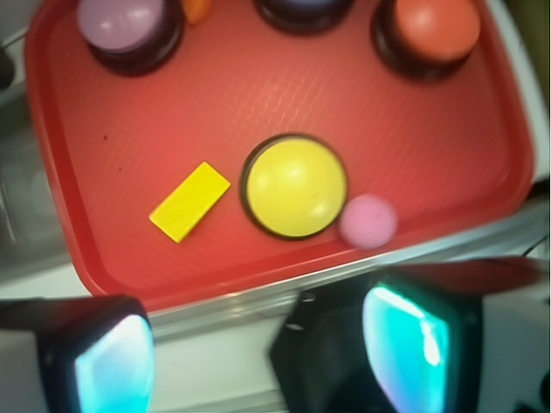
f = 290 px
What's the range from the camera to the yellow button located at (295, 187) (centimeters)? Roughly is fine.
Approximately 20cm.

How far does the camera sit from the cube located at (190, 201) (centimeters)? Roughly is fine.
Depth: 23cm.

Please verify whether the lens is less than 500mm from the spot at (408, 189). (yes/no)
yes

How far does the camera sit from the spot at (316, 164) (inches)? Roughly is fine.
It's roughly 8in from the lens.

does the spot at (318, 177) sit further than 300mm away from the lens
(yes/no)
no

